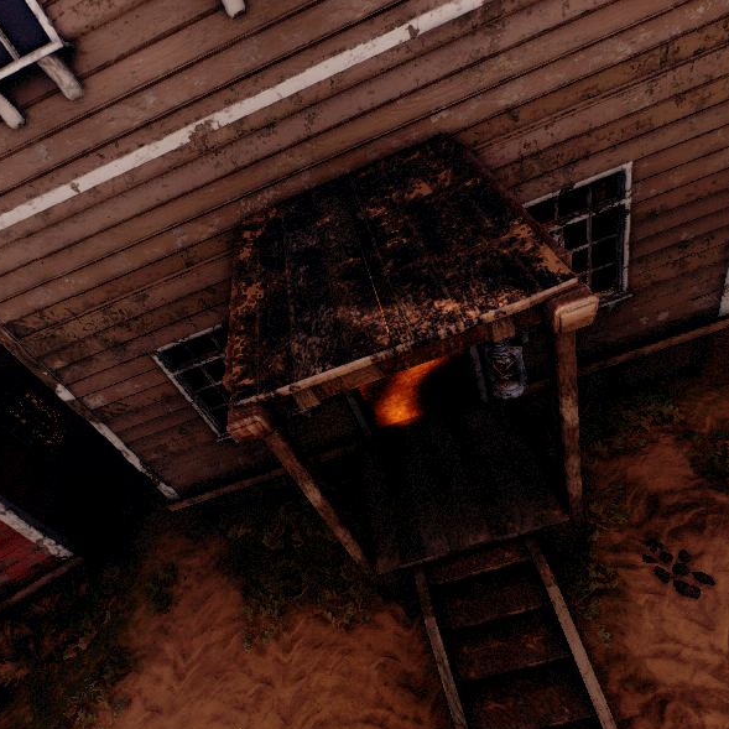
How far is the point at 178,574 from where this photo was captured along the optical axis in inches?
228

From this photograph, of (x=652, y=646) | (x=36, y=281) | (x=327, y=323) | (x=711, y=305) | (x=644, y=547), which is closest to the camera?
(x=327, y=323)

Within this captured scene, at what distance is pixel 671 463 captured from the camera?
489cm

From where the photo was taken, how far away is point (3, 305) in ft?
13.5

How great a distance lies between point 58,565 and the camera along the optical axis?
5.83 metres

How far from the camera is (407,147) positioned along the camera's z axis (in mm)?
3671

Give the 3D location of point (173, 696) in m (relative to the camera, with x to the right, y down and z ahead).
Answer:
(-2.22, 3.87, 4.48)

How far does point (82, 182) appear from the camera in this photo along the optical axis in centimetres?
356

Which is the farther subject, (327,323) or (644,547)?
(644,547)

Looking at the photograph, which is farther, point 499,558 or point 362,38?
point 499,558

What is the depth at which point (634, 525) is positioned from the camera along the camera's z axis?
14.8ft

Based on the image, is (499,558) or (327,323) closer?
(327,323)

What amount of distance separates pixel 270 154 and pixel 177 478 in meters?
4.58

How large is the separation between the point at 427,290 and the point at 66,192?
3.47 m

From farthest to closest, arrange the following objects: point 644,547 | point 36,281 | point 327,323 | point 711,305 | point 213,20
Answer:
point 711,305
point 644,547
point 36,281
point 213,20
point 327,323

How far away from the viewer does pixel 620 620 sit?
3.86 metres

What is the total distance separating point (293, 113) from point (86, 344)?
131 inches

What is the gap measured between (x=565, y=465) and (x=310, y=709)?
361 centimetres

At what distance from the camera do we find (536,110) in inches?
143

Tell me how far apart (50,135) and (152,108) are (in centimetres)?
91

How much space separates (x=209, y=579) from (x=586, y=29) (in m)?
7.42

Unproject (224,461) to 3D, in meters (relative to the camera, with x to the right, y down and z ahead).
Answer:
(-2.01, 1.39, 5.64)

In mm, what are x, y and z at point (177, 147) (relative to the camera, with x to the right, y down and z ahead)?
(-1631, -1884, 3502)
